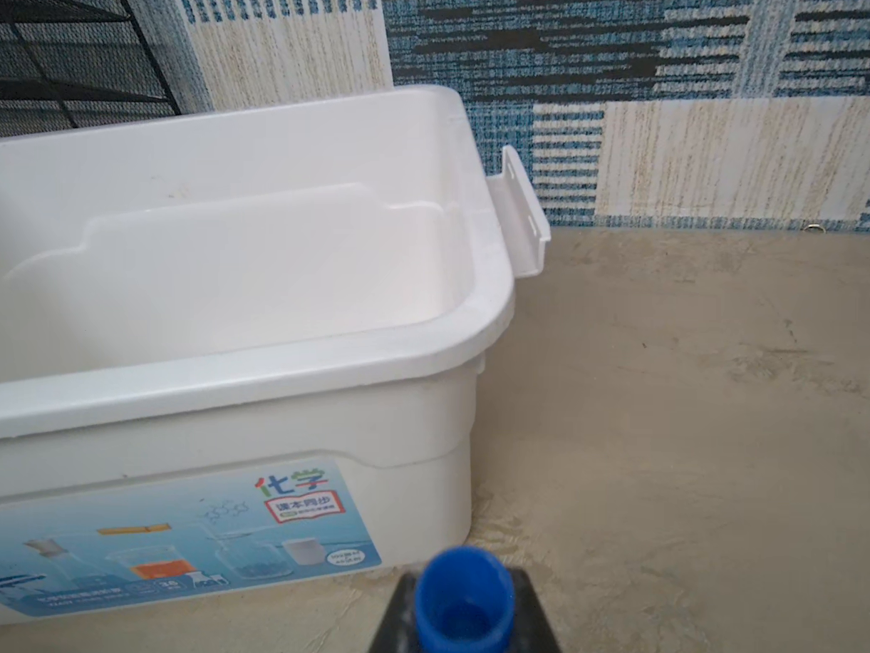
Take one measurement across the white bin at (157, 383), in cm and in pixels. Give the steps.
Actual size ≈ 26.3 cm
Edges: (133, 124), (194, 596)
Apparent size = √((194 - 133)² + (596 - 124)²) = 476 px
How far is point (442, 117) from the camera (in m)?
0.27
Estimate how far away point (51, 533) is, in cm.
19.3
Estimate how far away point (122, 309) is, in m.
0.36
